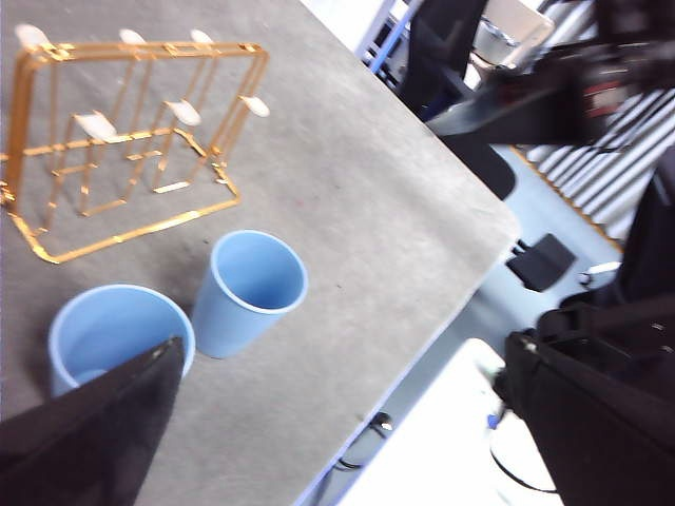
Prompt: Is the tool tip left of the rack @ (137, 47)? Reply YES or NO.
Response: NO

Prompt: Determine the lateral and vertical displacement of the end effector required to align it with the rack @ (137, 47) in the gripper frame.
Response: 17.1 cm to the left, 9.2 cm up

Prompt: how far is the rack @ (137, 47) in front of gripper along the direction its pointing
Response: 31.7 cm

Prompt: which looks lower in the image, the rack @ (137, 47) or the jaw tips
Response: the jaw tips

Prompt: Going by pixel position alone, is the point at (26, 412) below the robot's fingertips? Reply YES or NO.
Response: YES

